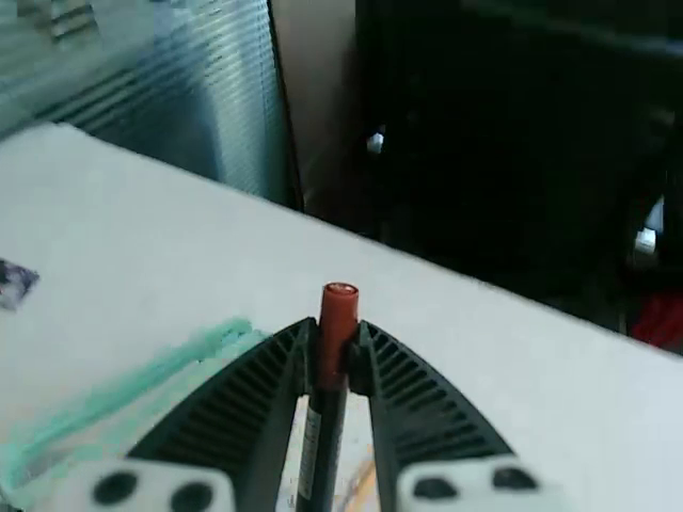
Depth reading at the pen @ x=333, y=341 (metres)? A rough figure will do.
0.13m.

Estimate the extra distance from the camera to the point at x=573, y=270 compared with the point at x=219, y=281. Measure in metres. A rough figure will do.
0.33m.

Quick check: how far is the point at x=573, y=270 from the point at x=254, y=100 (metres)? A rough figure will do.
0.84m.

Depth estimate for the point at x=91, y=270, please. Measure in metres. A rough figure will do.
0.53m.

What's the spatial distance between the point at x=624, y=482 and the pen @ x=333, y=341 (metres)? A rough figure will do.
0.42m.

